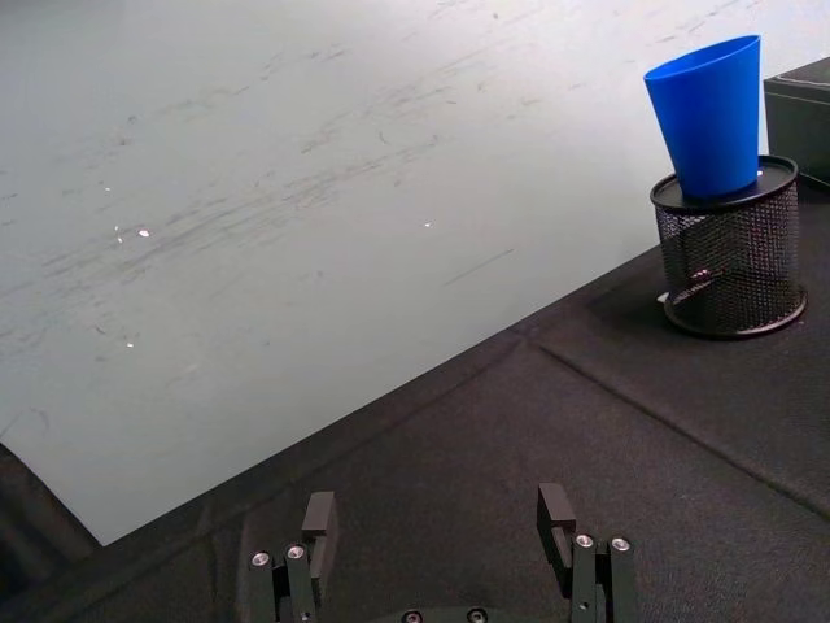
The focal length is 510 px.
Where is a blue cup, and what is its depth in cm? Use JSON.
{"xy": [704, 91], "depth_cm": 29.2}
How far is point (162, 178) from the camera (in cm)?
59.0
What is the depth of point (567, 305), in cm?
46.2
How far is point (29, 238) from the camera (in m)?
0.57
